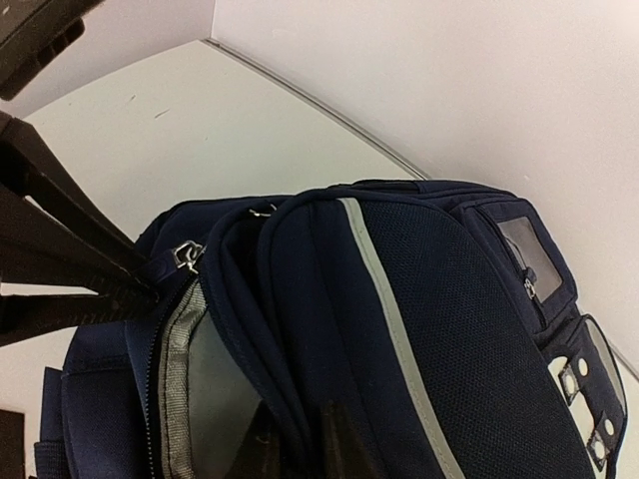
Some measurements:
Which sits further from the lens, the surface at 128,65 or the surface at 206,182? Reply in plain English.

It's the surface at 128,65.

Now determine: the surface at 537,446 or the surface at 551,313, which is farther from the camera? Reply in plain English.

The surface at 551,313 is further away.

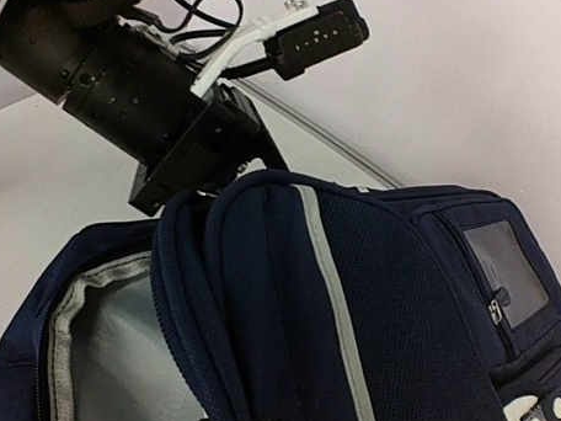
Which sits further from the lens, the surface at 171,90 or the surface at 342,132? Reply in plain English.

It's the surface at 342,132.

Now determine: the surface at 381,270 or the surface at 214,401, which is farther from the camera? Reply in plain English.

The surface at 381,270 is further away.

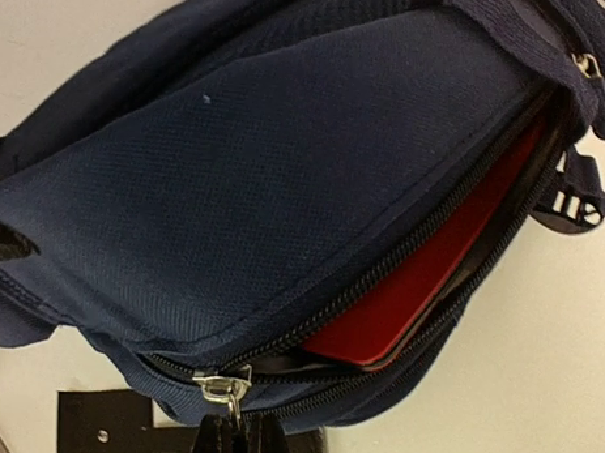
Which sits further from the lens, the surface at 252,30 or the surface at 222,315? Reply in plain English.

It's the surface at 252,30.

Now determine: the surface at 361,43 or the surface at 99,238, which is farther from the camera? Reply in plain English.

The surface at 361,43 is further away.

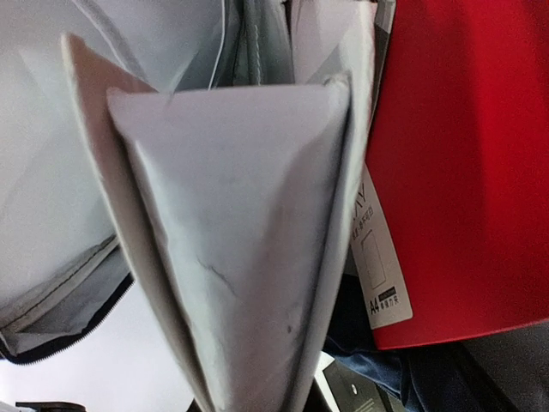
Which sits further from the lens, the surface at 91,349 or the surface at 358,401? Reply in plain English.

It's the surface at 91,349.

